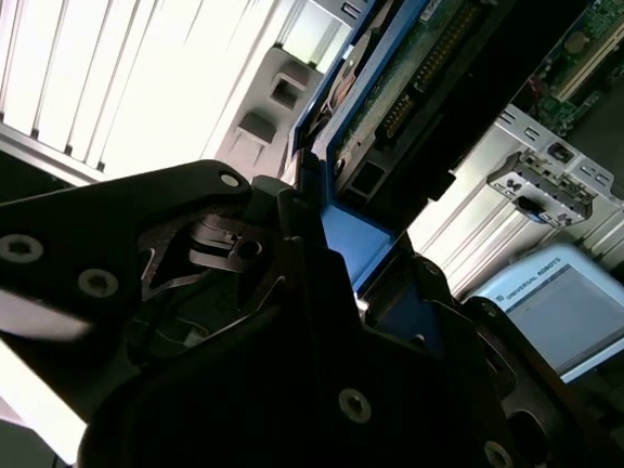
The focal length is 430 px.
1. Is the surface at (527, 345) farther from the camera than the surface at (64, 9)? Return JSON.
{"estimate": false}
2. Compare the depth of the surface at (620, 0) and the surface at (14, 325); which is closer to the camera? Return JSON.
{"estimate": "surface at (14, 325)"}
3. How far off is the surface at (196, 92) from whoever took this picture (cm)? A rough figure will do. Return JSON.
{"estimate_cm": 46}
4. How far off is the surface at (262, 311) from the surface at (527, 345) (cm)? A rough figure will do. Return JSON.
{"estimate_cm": 7}
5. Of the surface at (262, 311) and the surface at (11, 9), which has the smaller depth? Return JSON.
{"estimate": "surface at (262, 311)"}
